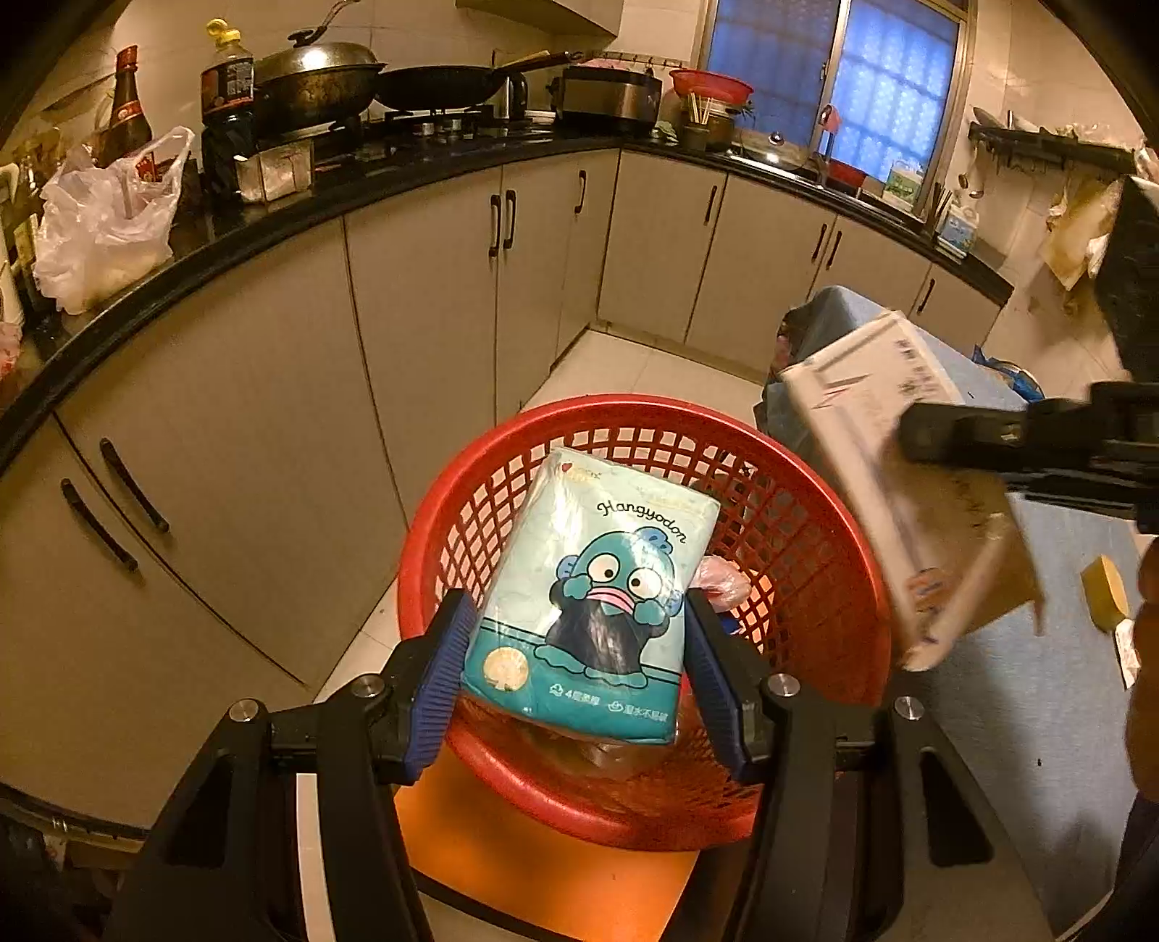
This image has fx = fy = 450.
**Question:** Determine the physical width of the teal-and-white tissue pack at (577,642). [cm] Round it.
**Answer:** Approx. 5 centimeters

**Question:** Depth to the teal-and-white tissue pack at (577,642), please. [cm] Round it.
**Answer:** Approx. 10 centimeters

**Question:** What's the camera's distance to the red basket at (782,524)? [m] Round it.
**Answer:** Approx. 0.23 meters

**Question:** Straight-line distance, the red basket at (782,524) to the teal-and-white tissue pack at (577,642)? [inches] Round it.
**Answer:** Approx. 7 inches

